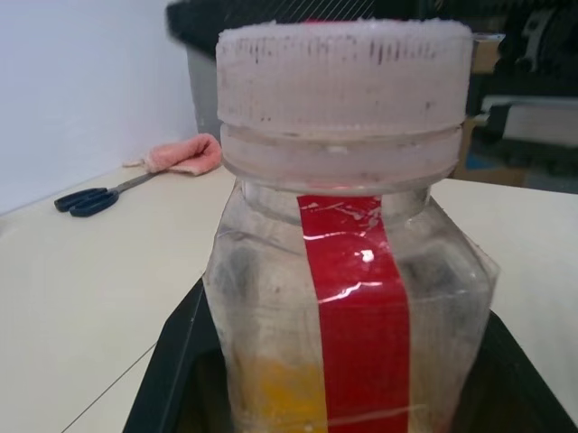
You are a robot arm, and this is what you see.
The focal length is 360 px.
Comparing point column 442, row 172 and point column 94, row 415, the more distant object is point column 94, row 415.
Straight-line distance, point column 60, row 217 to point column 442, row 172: 57 centimeters.
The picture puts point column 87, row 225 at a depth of 48 centimeters.
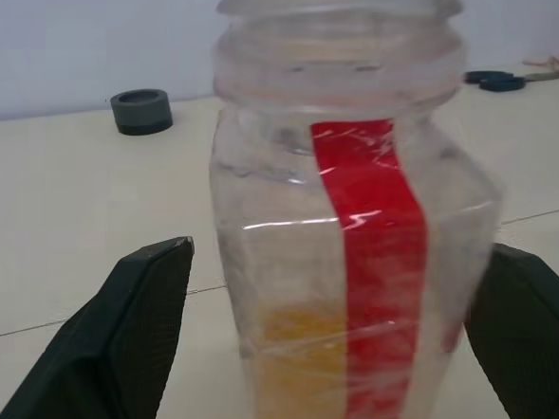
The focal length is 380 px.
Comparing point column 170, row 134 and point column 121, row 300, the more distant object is point column 170, row 134.
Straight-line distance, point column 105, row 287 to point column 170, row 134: 38 centimeters.
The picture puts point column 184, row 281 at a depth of 9 centimeters.
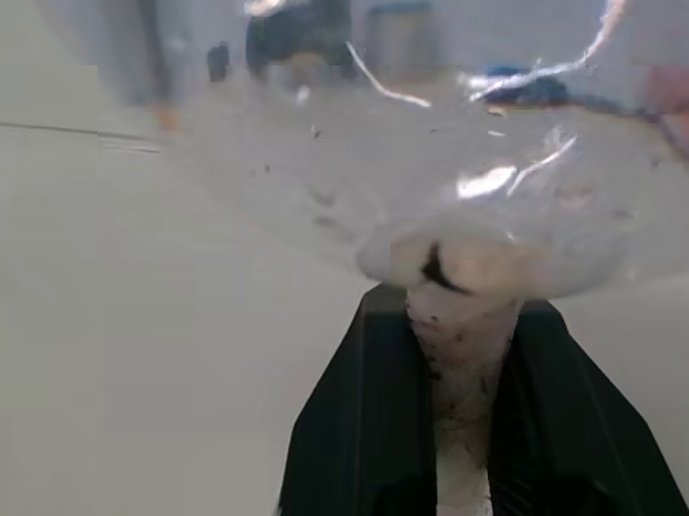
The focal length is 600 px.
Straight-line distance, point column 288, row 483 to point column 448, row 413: 2 centimeters.
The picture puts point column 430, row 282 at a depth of 6 centimeters.
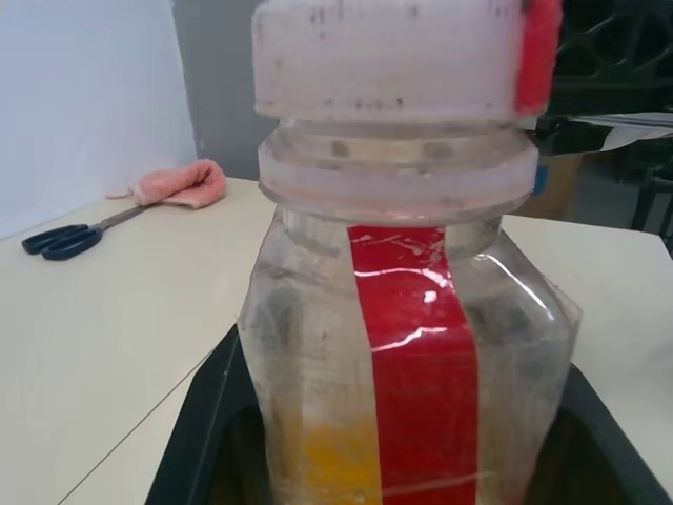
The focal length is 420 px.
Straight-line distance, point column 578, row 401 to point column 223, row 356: 6 centimeters.
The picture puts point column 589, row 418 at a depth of 6 centimeters.
